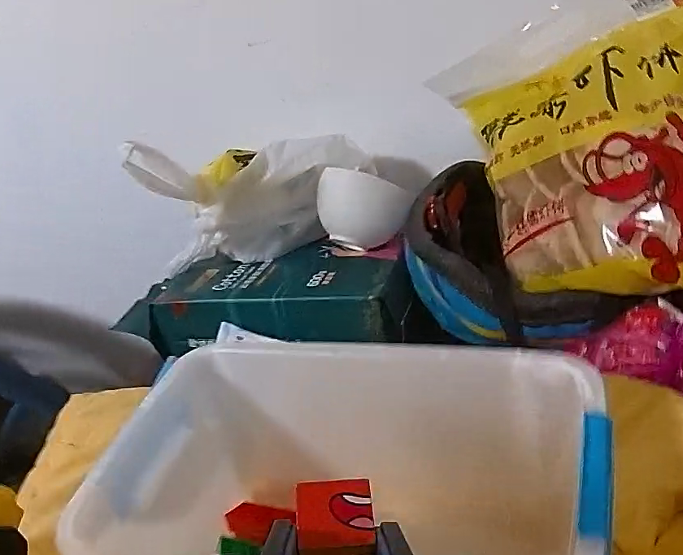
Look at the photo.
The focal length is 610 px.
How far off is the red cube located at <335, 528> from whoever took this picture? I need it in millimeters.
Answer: Roughly 129 millimeters.
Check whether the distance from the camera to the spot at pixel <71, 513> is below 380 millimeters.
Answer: yes
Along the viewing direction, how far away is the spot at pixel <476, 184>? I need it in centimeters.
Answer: It's roughly 60.3 centimeters from the lens.
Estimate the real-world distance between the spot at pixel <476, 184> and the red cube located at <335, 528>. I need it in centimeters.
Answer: Approximately 51.6 centimeters.
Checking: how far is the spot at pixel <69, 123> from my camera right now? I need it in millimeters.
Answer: It's about 805 millimeters away.
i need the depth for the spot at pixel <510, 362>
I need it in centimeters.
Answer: It's 34.1 centimeters away.
